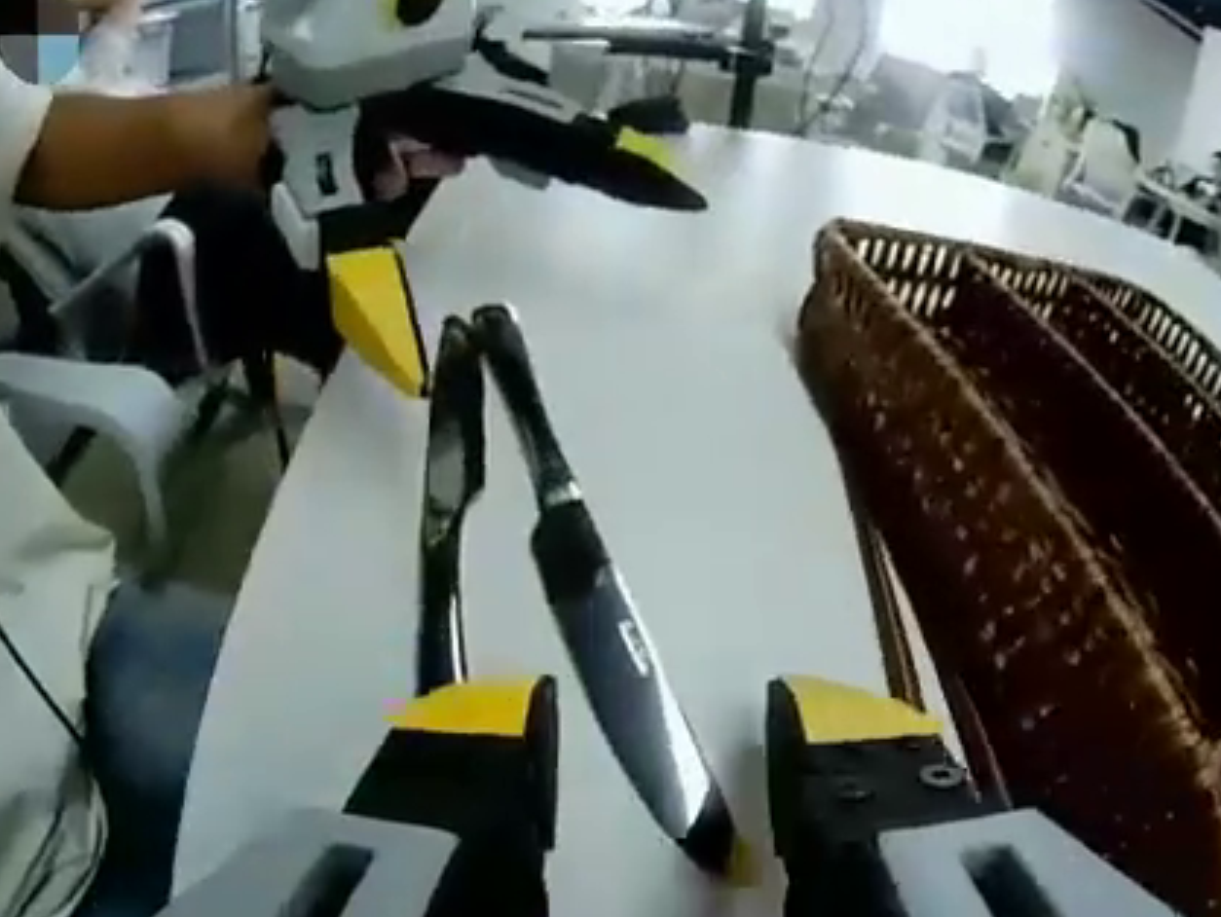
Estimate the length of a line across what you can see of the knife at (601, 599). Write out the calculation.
Actual span: about 1.9 cm
Endpoints: (556, 620), (626, 589)
Span in pixels = sqrt((626 - 556)^2 + (620 - 589)^2) = 77 px
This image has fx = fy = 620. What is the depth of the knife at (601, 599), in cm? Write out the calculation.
Depth = focal length * actual span / span in pixels = 620 * 1.9 / 77 = 15.3 cm
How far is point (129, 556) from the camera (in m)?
0.373
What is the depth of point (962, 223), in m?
0.496
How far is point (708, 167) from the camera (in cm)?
49.9
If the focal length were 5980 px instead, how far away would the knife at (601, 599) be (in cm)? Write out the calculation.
Depth = focal length * actual span / span in pixels = 5980 * 1.9 / 77 = 147.6 cm
